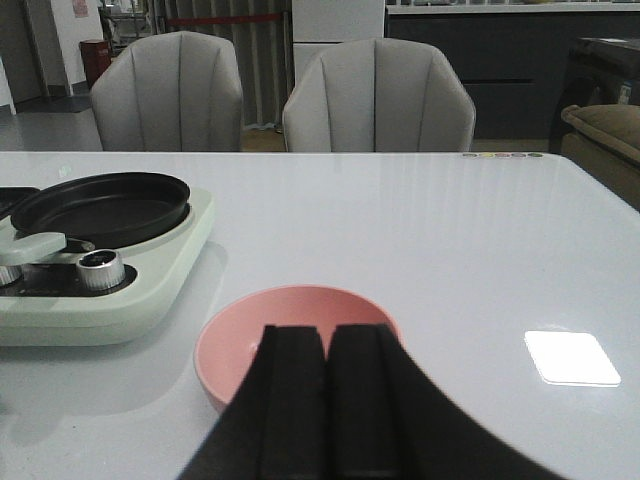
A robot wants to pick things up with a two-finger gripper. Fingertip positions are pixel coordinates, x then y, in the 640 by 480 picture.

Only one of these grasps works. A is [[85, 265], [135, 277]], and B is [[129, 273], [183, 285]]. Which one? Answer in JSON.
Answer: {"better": "A", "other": "finger_hits_object"}

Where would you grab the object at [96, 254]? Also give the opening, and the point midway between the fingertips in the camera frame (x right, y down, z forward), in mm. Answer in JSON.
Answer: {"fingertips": [[63, 284], [138, 268]], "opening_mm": 55, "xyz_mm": [-170, 38, 393]}

